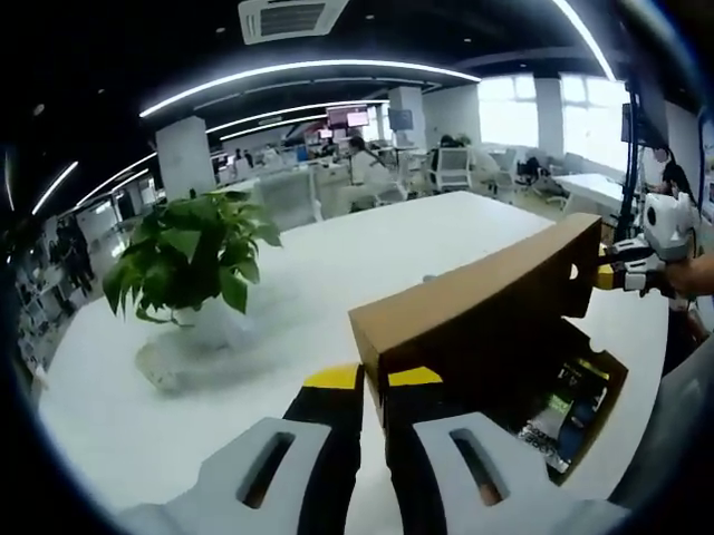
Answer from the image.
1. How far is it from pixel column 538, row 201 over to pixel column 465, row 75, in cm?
Approx. 355.0 cm.
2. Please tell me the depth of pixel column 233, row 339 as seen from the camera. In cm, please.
Approx. 40.7 cm.
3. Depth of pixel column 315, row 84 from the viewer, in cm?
Approx. 445.9 cm.
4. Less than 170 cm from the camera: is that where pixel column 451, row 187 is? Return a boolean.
False
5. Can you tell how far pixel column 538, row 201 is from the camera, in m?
Approx. 3.339 m.
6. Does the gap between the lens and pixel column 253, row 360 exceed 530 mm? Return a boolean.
False
